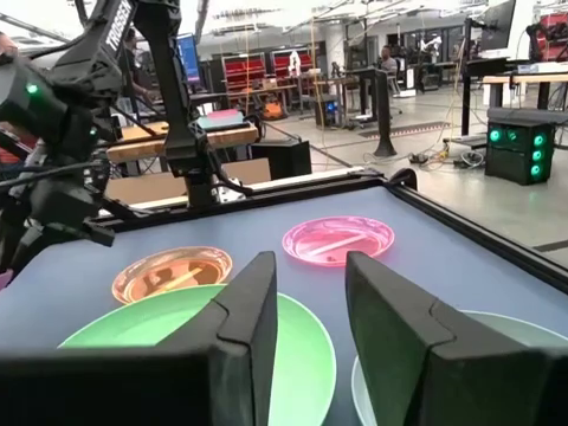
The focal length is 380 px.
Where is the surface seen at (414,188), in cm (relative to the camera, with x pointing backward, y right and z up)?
(-81.3, 27.4, 5.1)

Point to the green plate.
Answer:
(167, 331)

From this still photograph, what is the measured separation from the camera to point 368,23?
4.746 m

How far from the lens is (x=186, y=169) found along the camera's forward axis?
72.7 cm

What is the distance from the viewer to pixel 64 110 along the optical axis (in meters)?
0.401

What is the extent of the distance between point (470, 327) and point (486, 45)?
4.079 m

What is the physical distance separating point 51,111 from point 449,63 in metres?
5.213

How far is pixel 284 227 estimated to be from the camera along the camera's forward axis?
26.48 inches

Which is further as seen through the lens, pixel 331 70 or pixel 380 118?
pixel 331 70

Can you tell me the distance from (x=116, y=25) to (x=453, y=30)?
5429 millimetres

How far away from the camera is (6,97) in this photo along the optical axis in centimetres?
33.8

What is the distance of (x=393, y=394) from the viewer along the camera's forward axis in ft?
0.245

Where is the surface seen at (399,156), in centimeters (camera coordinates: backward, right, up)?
(-398.3, 118.7, 57.9)

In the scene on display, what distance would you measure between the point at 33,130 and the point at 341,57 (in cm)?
493.6

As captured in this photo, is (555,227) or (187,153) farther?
(555,227)

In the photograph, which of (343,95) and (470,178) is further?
(343,95)

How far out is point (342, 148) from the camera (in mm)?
4103

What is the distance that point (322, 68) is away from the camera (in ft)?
15.830
